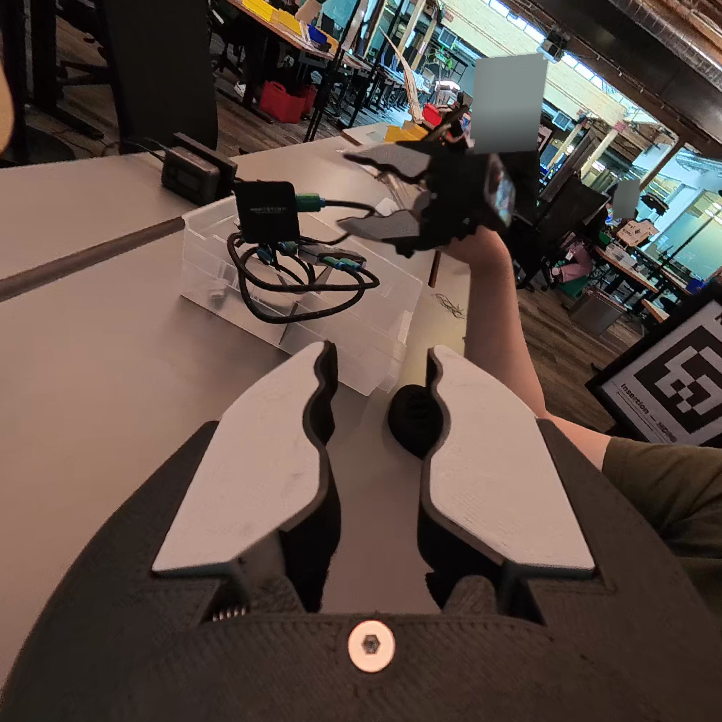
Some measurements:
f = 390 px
How far away from the viewer does pixel x=23, y=199 sit?
0.495 m

Depth estimate for pixel x=525, y=234, please.
2.108 m

Along the viewing direction, how far away is pixel x=677, y=457?
0.388 m

Depth to pixel x=166, y=535, please.
0.069 m

How much distance separates the camera from pixel x=44, y=46?
1.966 m

Say the depth of pixel x=616, y=504.
0.069 m

